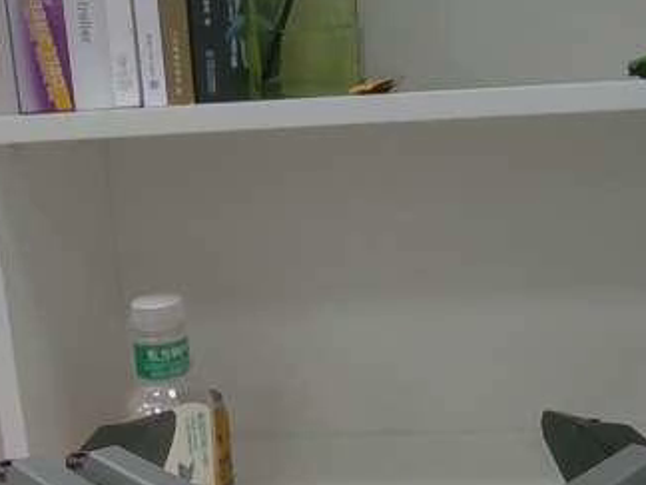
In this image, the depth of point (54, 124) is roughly 528 mm.
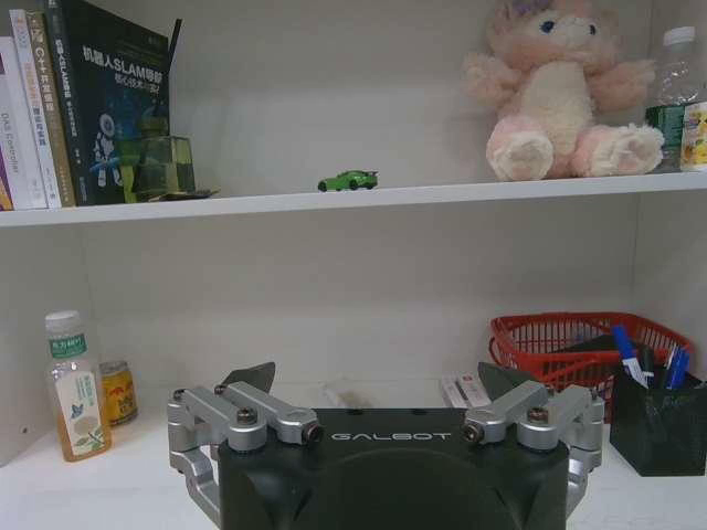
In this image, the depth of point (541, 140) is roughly 487 mm.
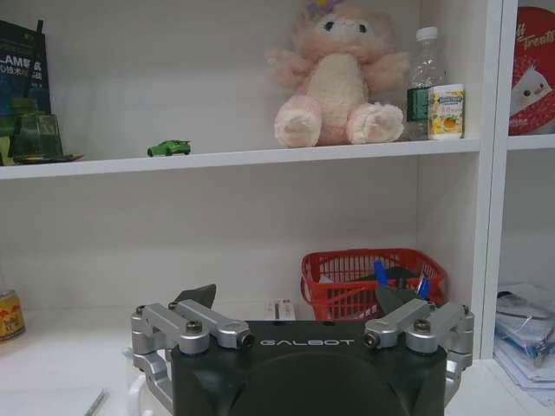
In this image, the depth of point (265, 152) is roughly 486 mm.
